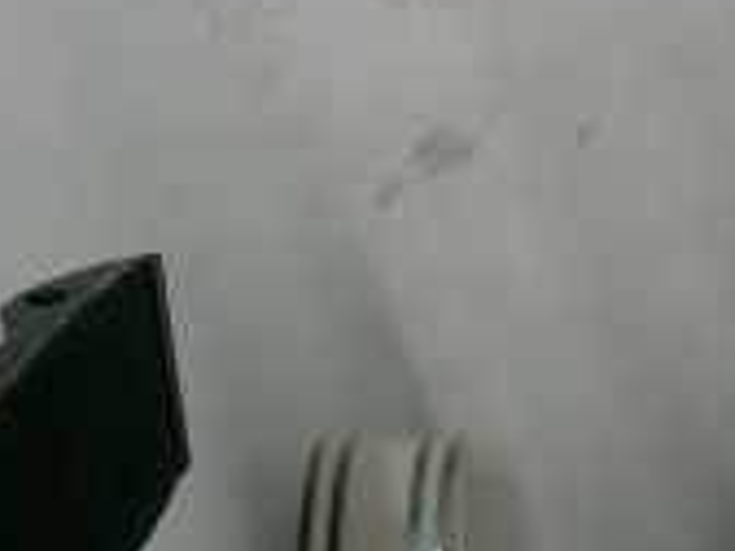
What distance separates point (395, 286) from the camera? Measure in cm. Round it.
13 centimetres
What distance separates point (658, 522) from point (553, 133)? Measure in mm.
55 millimetres
